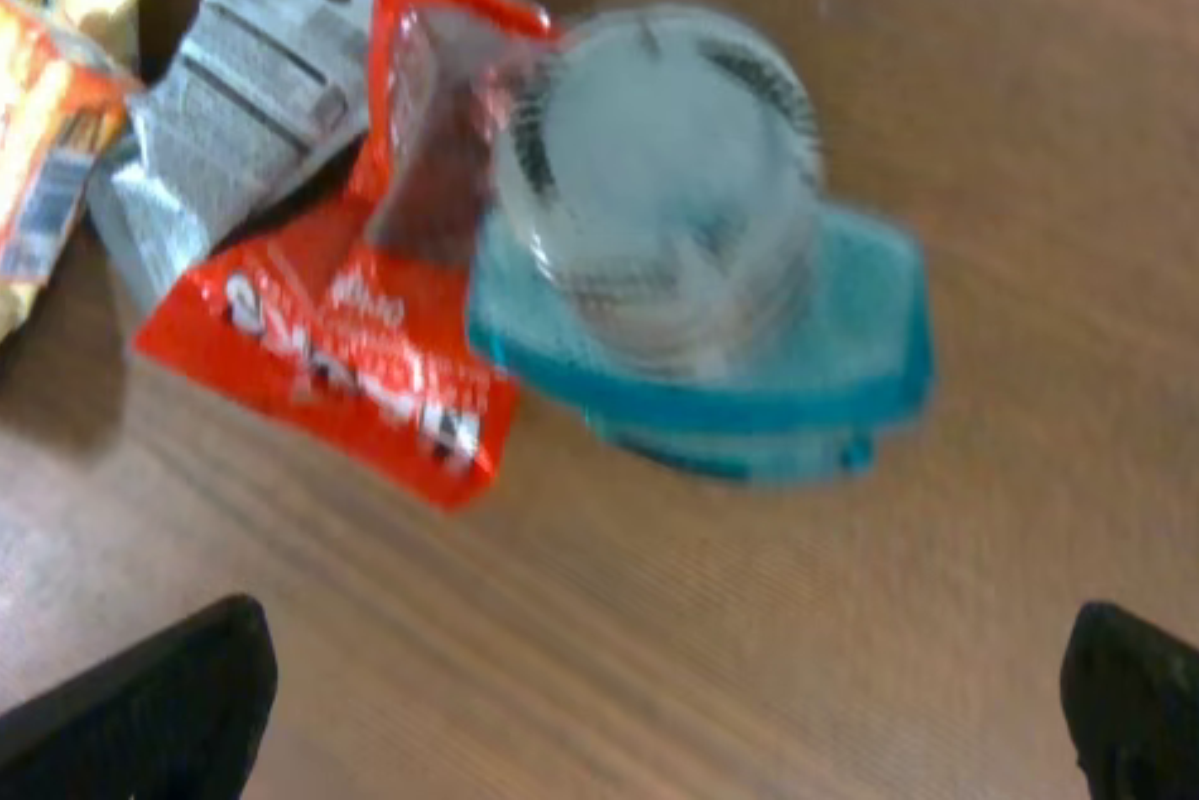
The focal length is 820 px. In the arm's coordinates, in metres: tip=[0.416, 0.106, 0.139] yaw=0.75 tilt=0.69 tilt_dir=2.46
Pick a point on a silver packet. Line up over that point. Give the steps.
Silver packet: at (243, 107)
Where the gripper would land: (719, 590)
Error right in the picture ≈ -0.147 m
Error up in the picture ≈ 0.144 m
Picture right, in the arm's axes = (cos(yaw), sin(yaw)) = (cos(0.75), sin(0.75)) = (0.732, 0.682)
Picture up, in the arm's axes = (-sin(yaw), cos(yaw)) = (-0.682, 0.732)
Move = error right · picture right + error up · picture up = -0.147 · (0.732, 0.682) + 0.144 · (-0.682, 0.732) = (-0.206, 0.005) m
Target = tip + move = (0.416, 0.106) + (-0.206, 0.005) = (0.210, 0.111) m
Length of the move = √((-0.206)² + 0.005²) = 0.206 m
Lined up already (within 0.02 m)? 0.206 ≥ 0.02, so no
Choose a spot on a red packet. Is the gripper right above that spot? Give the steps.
Red packet: at (344, 347)
Where the gripper would land: (719, 590)
Error right in the picture ≈ -0.098 m
Error up in the picture ≈ 0.062 m
Picture right, in the arm's axes = (cos(yaw), sin(yaw)) = (cos(0.75), sin(0.75)) = (0.732, 0.682)
Picture up, in the arm's axes = (-sin(yaw), cos(yaw)) = (-0.682, 0.732)
Move = error right · picture right + error up · picture up = -0.098 · (0.732, 0.682) + 0.062 · (-0.682, 0.732) = (-0.114, -0.021) m
Target = tip + move = (0.416, 0.106) + (-0.114, -0.021) = (0.302, 0.085) m
Length of the move = √((-0.114)² + (-0.021)²) = 0.116 m
Lined up (within 0.02 m)? 0.116 ≥ 0.02, so no
